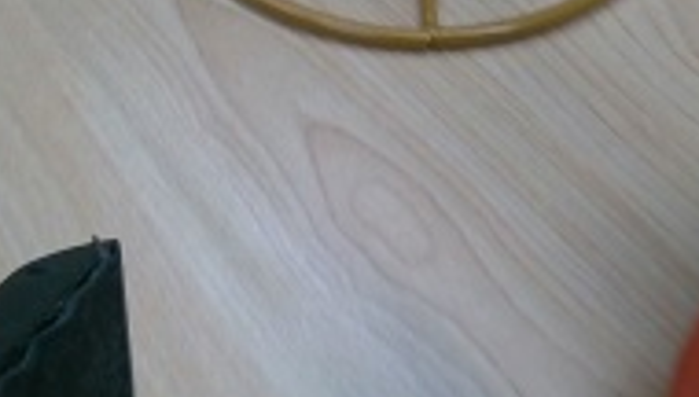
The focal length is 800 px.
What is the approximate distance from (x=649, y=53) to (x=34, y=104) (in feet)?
0.513

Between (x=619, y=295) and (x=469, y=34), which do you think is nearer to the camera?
(x=619, y=295)

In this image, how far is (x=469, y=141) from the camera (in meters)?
0.194

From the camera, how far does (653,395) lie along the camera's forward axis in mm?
164

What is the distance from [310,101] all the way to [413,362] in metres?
0.071

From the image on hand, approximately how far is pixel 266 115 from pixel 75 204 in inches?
1.95

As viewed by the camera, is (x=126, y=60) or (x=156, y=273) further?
(x=126, y=60)

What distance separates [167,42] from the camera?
209 mm

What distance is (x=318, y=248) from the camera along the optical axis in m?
0.180

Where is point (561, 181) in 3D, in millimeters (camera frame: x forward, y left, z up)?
(189, -50, 4)

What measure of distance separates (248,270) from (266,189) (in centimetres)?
2.1

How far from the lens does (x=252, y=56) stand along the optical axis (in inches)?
8.12

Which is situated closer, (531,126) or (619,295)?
(619,295)

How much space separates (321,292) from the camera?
0.573ft

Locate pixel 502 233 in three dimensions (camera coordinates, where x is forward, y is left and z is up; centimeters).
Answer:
(18.2, -3.5, -0.8)

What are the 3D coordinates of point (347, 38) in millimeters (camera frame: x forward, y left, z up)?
(208, 0, 41)

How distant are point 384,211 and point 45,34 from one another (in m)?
0.101

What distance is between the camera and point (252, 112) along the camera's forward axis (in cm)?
19.8

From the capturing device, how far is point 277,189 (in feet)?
0.614

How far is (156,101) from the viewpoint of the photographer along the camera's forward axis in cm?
19.9

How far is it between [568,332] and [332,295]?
5.1cm
